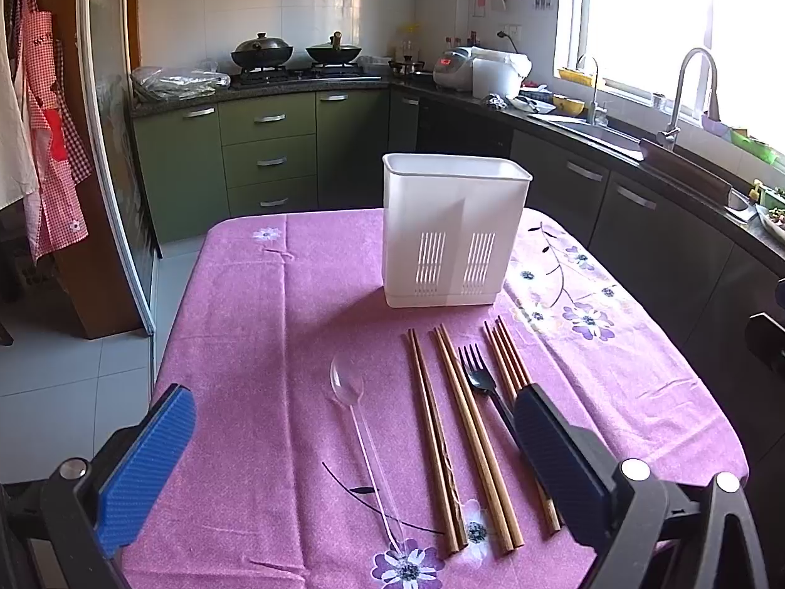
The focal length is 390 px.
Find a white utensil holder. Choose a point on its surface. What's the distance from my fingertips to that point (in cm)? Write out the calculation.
Where the fingertips would meet: pixel (353, 382), depth ≈ 13.1 cm
White utensil holder: pixel (452, 234), depth ≈ 37.3 cm
Forward = object depth - fingertip depth = 37.3 - 13.1 = 24.2 cm
Right of the fingertips ≈ 9.8 cm
Down from the fingertips ≈ -8.1 cm
Distance = √(forward² + right² + down²) = √(24.2² + 9.8² + (-8.1)²) = 27.3 cm
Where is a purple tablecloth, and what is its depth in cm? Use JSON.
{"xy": [264, 310], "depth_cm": 42.5}
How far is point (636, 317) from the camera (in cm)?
41.1
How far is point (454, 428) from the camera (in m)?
0.30
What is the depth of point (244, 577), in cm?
19.3
